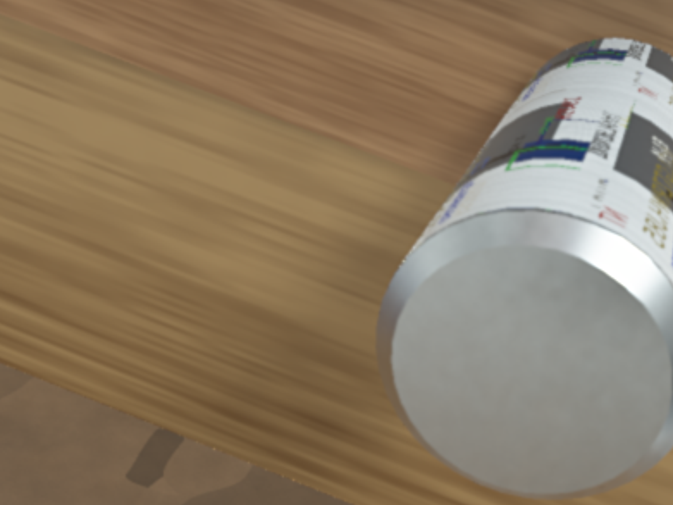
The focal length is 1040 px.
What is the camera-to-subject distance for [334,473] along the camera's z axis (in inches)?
14.11

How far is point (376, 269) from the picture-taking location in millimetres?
322

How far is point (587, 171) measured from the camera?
0.566 ft

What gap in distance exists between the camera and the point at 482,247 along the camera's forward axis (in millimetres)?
157

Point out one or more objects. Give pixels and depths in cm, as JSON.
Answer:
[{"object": "can", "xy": [563, 283], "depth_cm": 15.5}]

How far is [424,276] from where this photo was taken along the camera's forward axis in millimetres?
163

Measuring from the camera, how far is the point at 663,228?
0.167m

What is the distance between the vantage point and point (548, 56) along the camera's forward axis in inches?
10.88

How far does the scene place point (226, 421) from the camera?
1.198 feet
